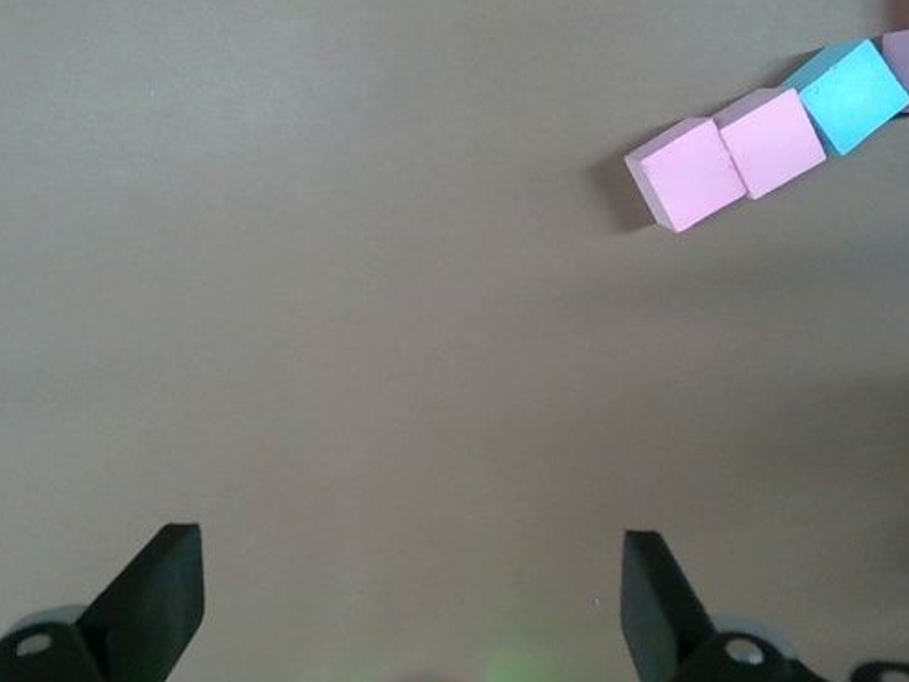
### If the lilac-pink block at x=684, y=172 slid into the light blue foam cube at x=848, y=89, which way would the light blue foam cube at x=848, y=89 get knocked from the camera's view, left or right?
right

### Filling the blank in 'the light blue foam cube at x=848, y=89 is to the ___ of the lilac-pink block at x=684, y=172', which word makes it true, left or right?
right

